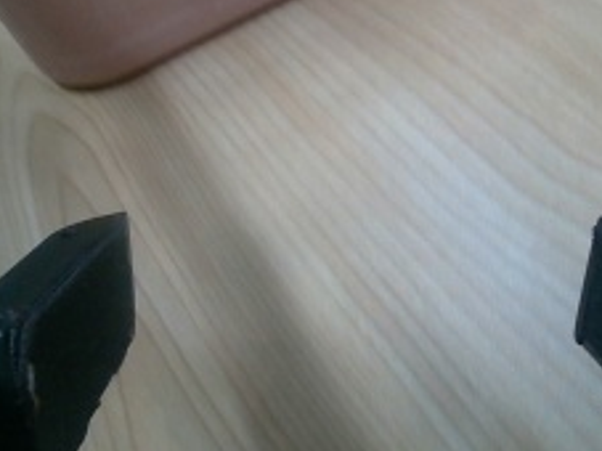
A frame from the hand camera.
Comparing the point at (46, 399) and the point at (385, 322), the more distant object is the point at (385, 322).
The camera sees the point at (176, 338) at a depth of 148 mm.
The Euclidean distance from the point at (94, 110) to the point at (385, 322) measures 131 mm.
The estimated depth of the point at (51, 386) from the camera is 65 mm.
In this image, the depth of the point at (131, 441) is roughly 135 mm.
When the point at (94, 110) and the point at (600, 431) are compared by distance to the camera, the closer is the point at (600, 431).
Taking depth into account, the point at (600, 431) and the point at (176, 338) are 99 mm apart.
